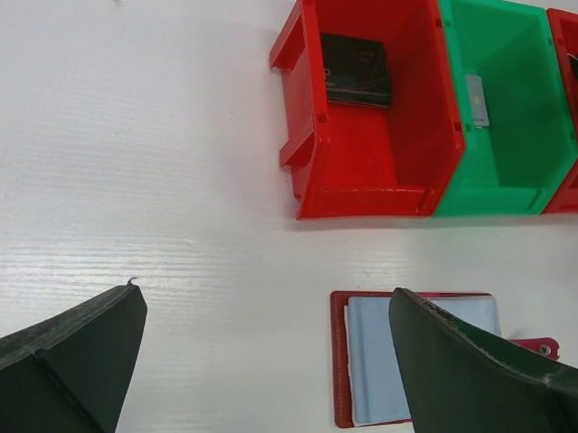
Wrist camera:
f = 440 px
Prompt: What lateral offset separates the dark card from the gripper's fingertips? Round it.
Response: 3 inches right.

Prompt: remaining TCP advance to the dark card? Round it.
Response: 11 inches from the fingertips.

